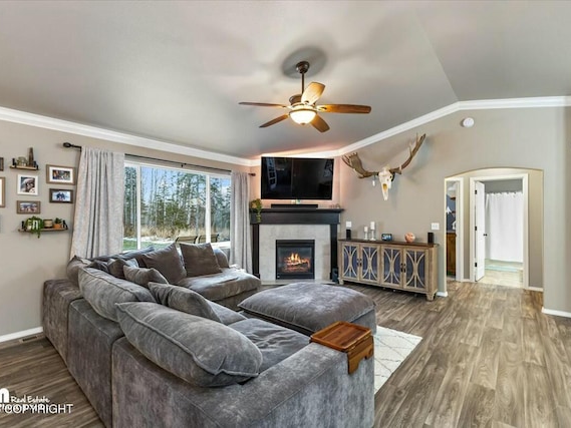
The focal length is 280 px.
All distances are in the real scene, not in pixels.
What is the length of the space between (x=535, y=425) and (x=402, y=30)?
3.23 meters

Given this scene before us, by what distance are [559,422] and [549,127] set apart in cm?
372

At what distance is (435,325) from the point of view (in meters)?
3.48

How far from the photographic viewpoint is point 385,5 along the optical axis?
2298mm

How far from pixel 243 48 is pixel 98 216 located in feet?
9.10

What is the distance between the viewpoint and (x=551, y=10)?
2382 millimetres

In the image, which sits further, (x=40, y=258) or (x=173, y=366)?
(x=40, y=258)

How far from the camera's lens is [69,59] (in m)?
2.39

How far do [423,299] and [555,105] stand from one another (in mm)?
3258

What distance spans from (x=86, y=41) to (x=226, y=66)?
3.73 ft

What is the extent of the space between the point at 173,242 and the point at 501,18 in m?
4.96

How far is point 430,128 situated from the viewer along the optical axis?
15.7 ft

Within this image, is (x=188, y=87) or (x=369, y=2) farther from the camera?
(x=188, y=87)

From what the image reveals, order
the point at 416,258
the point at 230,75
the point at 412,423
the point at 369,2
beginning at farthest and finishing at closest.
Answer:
the point at 416,258 > the point at 230,75 > the point at 369,2 > the point at 412,423

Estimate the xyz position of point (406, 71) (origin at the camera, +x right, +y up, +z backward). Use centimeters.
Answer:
(143, 168, -332)

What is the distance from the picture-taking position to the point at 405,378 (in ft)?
7.76

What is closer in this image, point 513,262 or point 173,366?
point 173,366

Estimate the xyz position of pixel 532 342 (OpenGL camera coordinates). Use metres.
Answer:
(2.63, -1.37, -3.01)

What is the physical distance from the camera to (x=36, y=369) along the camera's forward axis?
2.51 metres

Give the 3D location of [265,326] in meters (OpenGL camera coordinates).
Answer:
(-0.15, -0.86, -2.14)

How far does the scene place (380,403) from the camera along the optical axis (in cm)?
206

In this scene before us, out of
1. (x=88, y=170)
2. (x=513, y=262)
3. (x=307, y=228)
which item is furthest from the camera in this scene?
(x=513, y=262)

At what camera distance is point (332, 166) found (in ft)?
18.4
